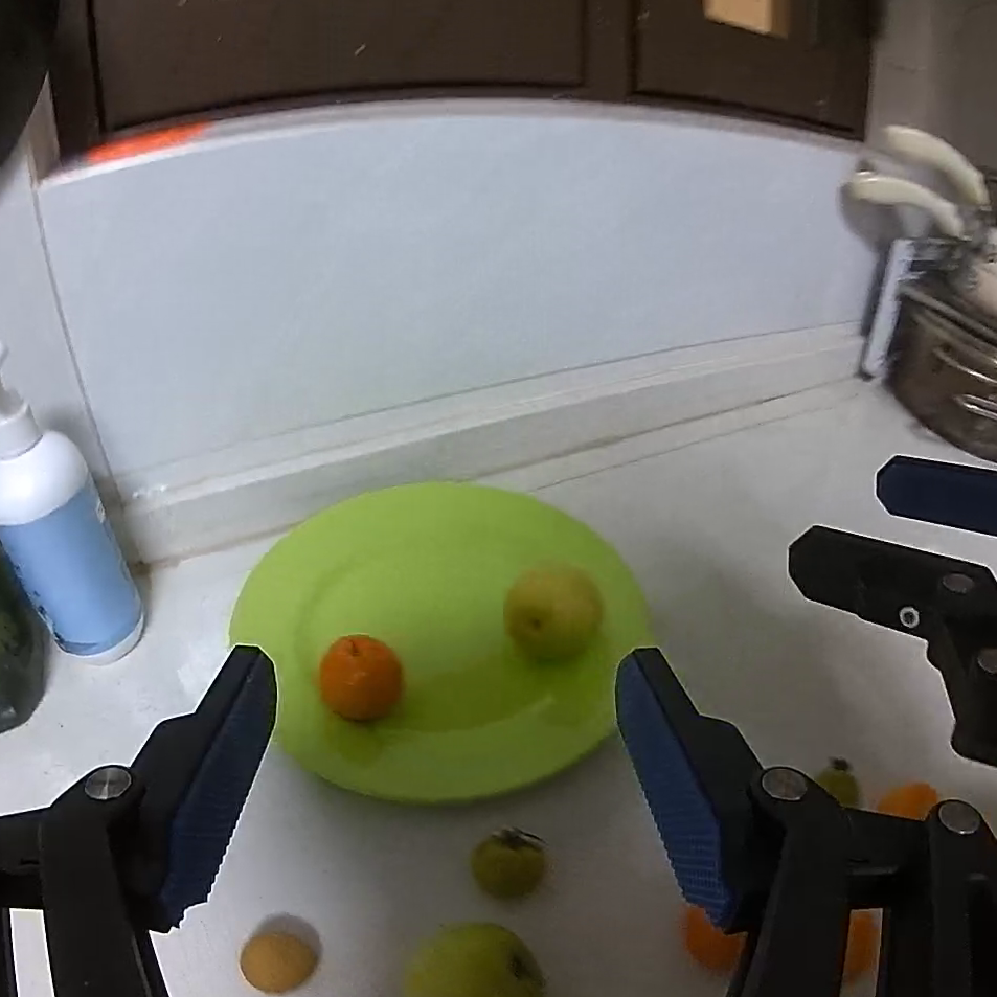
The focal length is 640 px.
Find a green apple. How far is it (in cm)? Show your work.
Pixel: (554, 606)
Opposite edges: (504, 613), (603, 613)
Size in the image = 603 - 504 = 99 px
True size ≈ 4.9 cm
Depth = focal length · true size / size in the image = 640 · 4.9 / 99 = 31.7 cm
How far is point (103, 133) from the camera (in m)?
0.302
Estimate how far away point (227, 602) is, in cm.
36.7
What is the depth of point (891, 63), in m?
0.450
